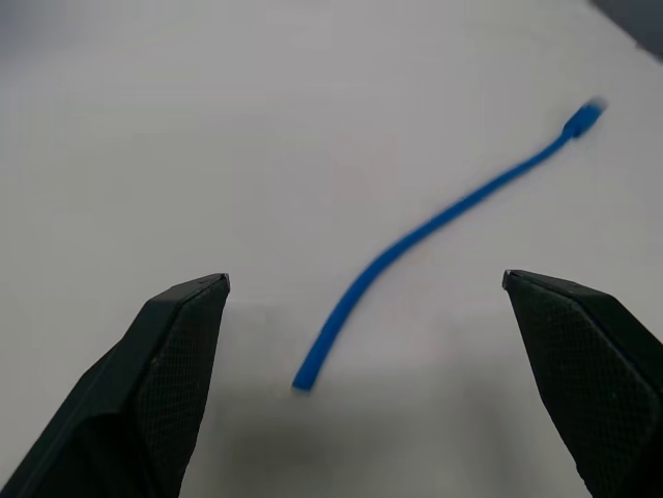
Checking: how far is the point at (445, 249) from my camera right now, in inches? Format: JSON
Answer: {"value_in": 5.5}
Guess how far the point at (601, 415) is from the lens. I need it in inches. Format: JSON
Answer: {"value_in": 2.6}
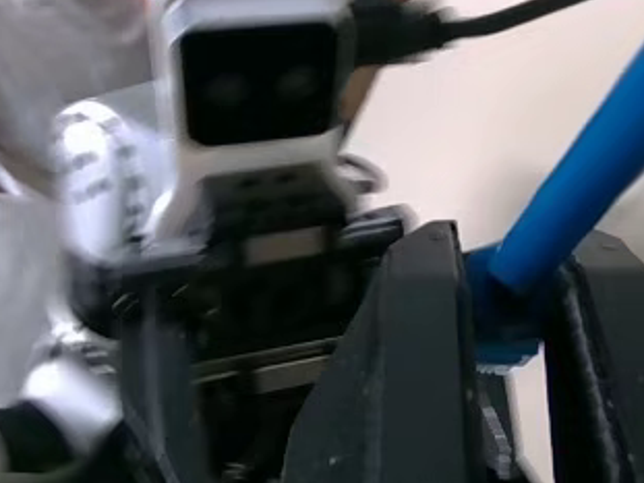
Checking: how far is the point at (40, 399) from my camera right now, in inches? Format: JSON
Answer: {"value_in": 13.9}
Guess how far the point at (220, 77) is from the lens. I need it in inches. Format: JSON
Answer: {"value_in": 7.2}
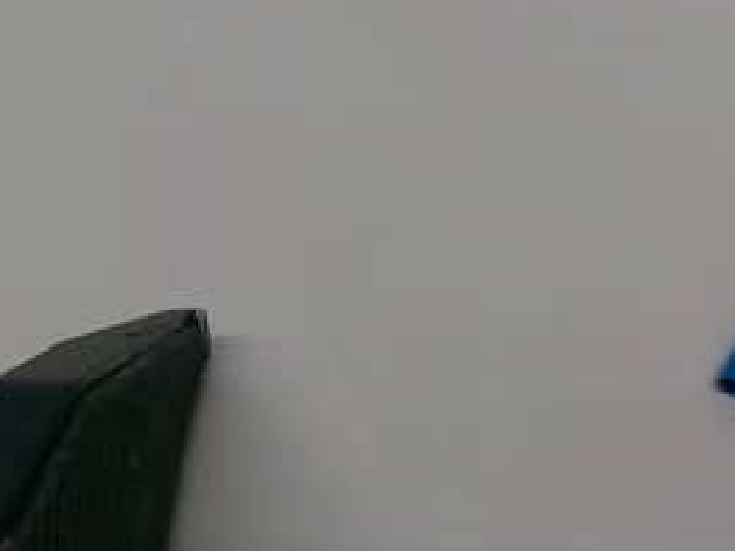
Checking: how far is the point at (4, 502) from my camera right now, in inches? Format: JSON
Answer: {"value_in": 2.6}
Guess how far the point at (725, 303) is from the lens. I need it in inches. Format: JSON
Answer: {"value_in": 4.3}
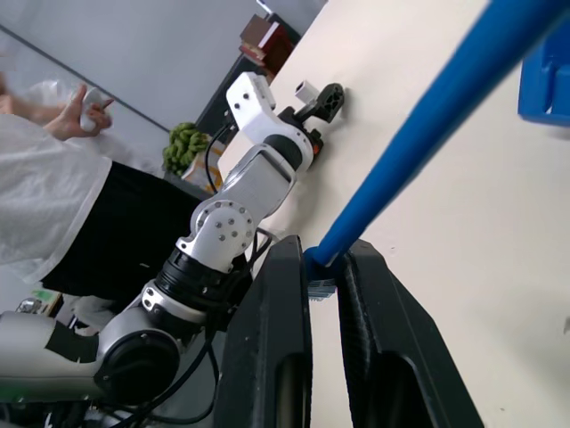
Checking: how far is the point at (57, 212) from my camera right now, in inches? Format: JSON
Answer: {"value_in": 31.5}
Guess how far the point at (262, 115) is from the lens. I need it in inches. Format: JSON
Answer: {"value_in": 14.0}
